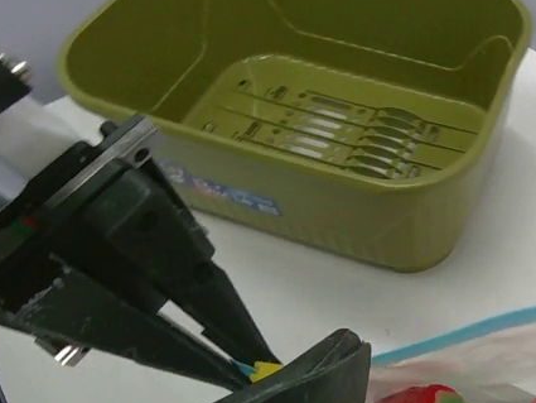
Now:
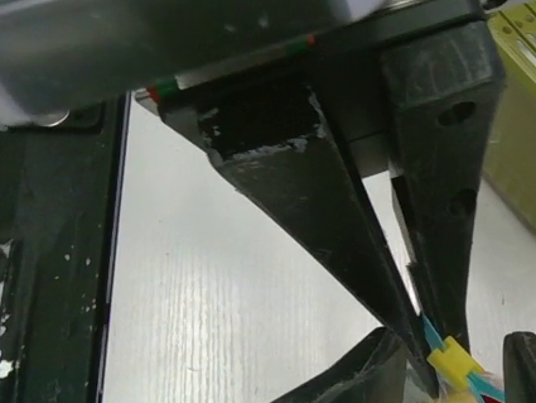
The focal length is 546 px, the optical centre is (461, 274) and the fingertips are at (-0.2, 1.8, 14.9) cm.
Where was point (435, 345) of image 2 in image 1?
[250, 373]
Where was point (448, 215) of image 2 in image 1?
[199, 286]
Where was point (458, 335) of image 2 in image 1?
[265, 358]
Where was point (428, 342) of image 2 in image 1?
[246, 375]
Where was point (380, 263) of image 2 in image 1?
[175, 339]
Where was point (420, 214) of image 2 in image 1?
[179, 294]
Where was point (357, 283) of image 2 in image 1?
[169, 361]
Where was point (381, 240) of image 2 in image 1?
[165, 323]
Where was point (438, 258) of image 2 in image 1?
[213, 316]
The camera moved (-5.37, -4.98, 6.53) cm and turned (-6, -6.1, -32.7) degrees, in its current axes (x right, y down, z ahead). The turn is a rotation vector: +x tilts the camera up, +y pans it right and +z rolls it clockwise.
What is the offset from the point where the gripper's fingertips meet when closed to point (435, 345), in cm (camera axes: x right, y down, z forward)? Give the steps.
Same point in image 1: (250, 373)
Lens distortion: small
With the camera's turn undone = (250, 373) rotated by (6, 6.1, 32.7) degrees = (309, 207)
Shift in y = 207 - 345 = -138 px
Pixels from centre = 207 - 274 = -67 px
Depth = (focal length · move down - pixels from centre · move ahead) / shift = (546 · (-4.98) - (-67) · 6.53) / (-138) = (-2719.08 - (-437.51)) / (-138) = -2281.57 / (-138) = 16.5 cm
Right of the camera = (x - centre x) · depth / focal length = (435 - 461) · 16.5 / 546 = -0.8 cm
Down from the camera = (y - centre y) · depth / focal length = (345 - 274) · 16.5 / 546 = 2.1 cm
From the fingertips = (right, down, depth) - fingertips = (-0.8, 2.1, 16.5) - (-0.2, 1.8, 14.9) = (-0.6, 0.3, 1.6) cm
If I closed now, would that point be between the fingertips? maybe
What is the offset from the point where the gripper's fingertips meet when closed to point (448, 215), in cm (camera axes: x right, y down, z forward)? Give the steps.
Same point in image 1: (199, 286)
Lens distortion: small
With the camera's turn undone = (199, 286) rotated by (6, 6.1, 32.7) degrees = (310, 108)
Shift in x = 310 - 448 = -138 px
Pixels from centre = 310 - 461 = -151 px
Depth = (focal length · move right - pixels from centre · move ahead) / shift = (546 · (-5.37) - (-151) · 6.53) / (-138) = (-2932.02 - (-986.03)) / (-138) = -1945.99 / (-138) = 14.1 cm
Right of the camera = (x - centre x) · depth / focal length = (448 - 461) · 14.1 / 546 = -0.3 cm
Down from the camera = (y - centre y) · depth / focal length = (215 - 274) · 14.1 / 546 = -1.5 cm
From the fingertips = (right, down, depth) - fingertips = (-0.3, -1.5, 14.1) - (-0.2, 1.8, 14.9) = (-0.1, -3.3, -0.8) cm
If I closed now, would that point be between the fingertips? no
